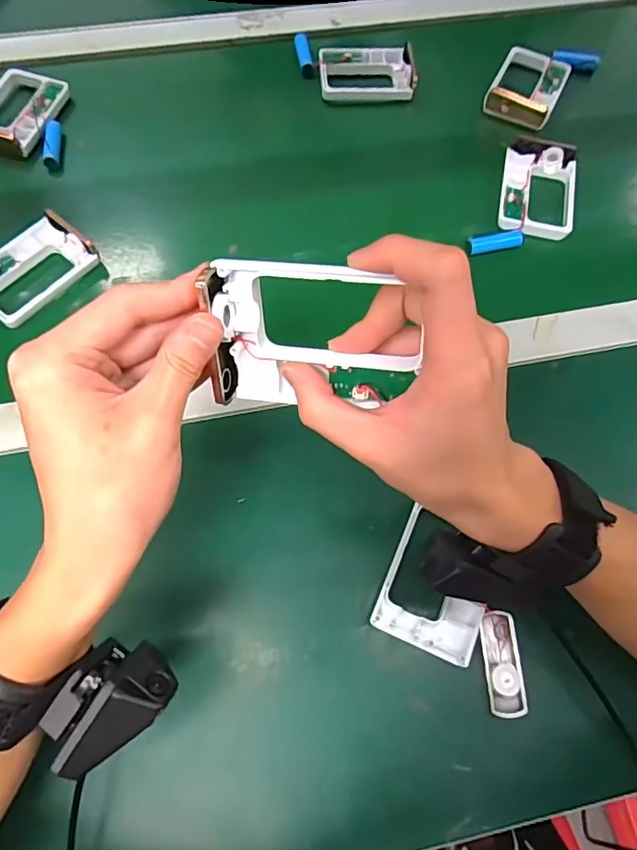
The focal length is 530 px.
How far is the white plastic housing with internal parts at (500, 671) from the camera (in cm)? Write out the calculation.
Edge pixels: (493, 610), (510, 719)
Real size ~ 7.1 cm
Size in the image = sqrt((510 - 493)**2 + (719 - 610)**2) = 110 px
Depth = focal length * real size / size in the image = 530 * 7.1 / 110 = 34.2 cm
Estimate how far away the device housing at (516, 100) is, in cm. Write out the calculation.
Edge pixels: (541, 53), (511, 123)
Real size ~ 8.0 cm
Size in the image = sqrt((541 - 511)**2 + (123 - 53)**2) = 76 px
Depth = focal length * real size / size in the image = 530 * 8.0 / 76 = 55.8 cm
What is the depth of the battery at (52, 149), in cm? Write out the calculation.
Edge pixels: (55, 120), (51, 172)
Real size ~ 5.1 cm
Size in the image = sqrt((55 - 51)**2 + (172 - 120)**2) = 52 px
Depth = focal length * real size / size in the image = 530 * 5.1 / 52 = 52.0 cm
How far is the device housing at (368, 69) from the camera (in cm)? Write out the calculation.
Edge pixels: (319, 78), (417, 72)
Real size ~ 10.4 cm
Size in the image = sqrt((417 - 319)**2 + (78 - 72)**2) = 98 px
Depth = focal length * real size / size in the image = 530 * 10.4 / 98 = 56.2 cm
